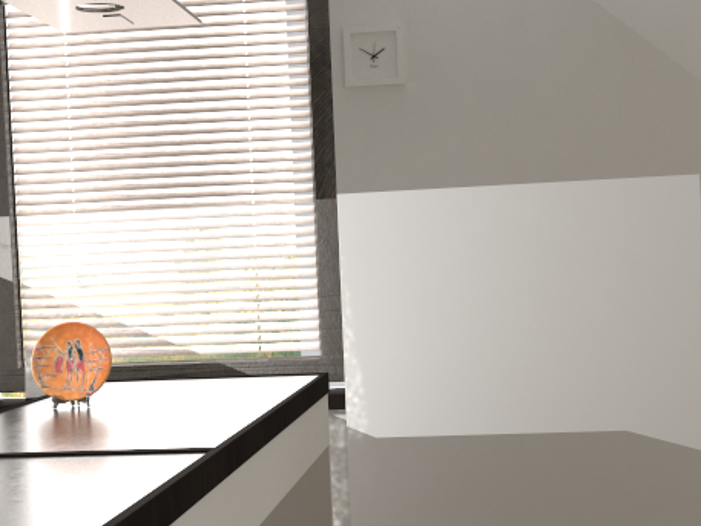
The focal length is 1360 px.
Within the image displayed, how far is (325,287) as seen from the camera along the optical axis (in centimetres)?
448

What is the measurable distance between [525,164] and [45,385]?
5.68 ft

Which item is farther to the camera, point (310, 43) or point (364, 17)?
point (310, 43)

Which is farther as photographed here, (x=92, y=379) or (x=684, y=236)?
(x=684, y=236)

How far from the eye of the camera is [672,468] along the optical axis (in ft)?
13.5

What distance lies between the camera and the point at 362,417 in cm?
420

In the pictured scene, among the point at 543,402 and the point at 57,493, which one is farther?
the point at 543,402

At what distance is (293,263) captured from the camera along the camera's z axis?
4.53 m

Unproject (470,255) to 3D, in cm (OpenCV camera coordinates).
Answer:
(37, -2, 417)

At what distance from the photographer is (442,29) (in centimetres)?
417

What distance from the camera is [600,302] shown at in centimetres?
413

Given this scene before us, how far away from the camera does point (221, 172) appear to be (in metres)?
4.55

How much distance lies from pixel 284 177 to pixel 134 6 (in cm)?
169

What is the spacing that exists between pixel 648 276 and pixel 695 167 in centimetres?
35

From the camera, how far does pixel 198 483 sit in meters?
2.04

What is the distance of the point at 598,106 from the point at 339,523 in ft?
5.04

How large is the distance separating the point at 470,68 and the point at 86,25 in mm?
1452

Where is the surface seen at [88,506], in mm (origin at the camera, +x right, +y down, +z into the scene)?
(-340, 316, 1748)

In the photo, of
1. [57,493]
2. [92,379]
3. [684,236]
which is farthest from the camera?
[684,236]

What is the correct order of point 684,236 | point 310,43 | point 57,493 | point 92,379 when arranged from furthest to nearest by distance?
point 310,43, point 684,236, point 92,379, point 57,493

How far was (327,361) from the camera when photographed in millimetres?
4484

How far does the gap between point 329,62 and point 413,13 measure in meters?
0.41

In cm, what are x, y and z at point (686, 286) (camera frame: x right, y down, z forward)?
(101, 7, 410)
